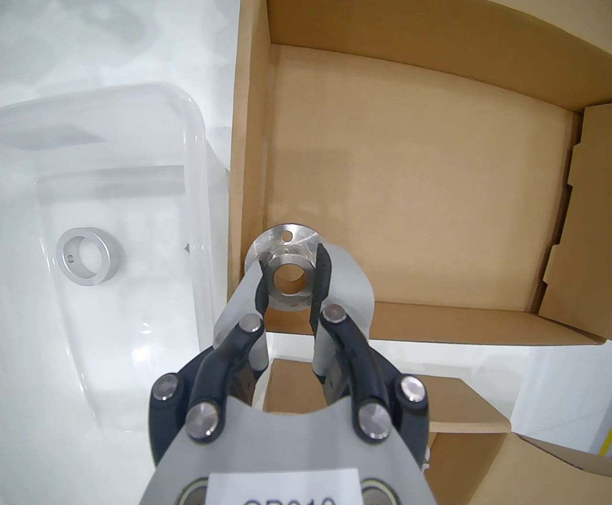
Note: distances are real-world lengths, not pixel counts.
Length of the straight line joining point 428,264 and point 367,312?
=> 16 cm
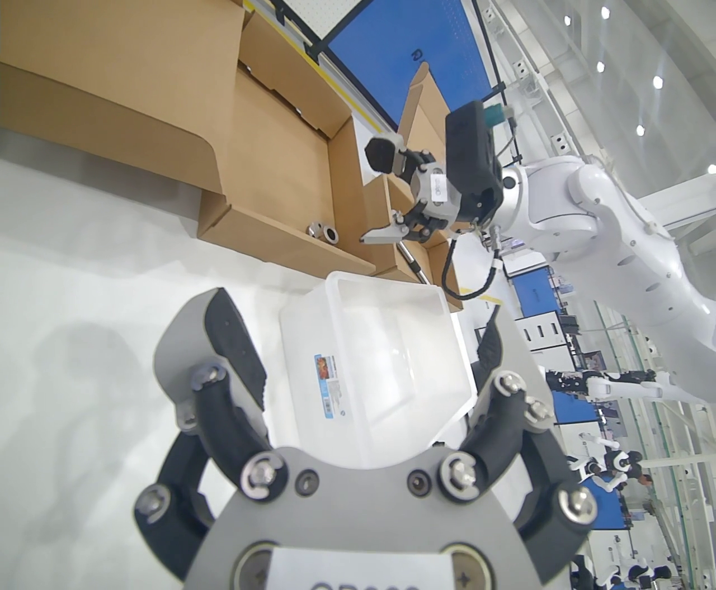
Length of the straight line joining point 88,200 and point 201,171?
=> 10 cm
